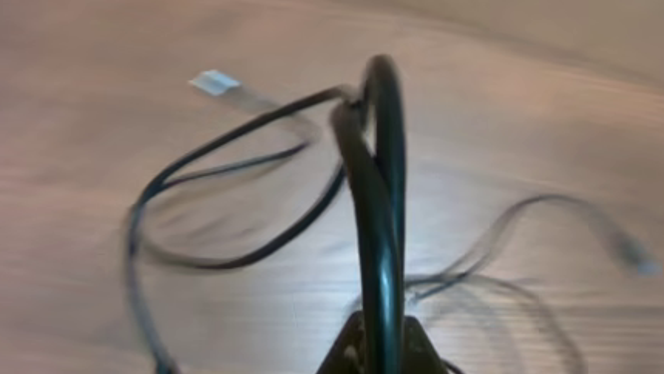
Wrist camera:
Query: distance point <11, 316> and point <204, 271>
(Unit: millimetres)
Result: Roughly 143 mm
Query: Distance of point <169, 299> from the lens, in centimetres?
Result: Roughly 43.7 cm
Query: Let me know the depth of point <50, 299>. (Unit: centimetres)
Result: Roughly 42.7 cm
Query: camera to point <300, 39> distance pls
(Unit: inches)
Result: Roughly 20.1 in
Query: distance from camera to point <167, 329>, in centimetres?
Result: Roughly 43.1 cm
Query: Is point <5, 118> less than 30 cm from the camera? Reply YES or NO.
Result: NO
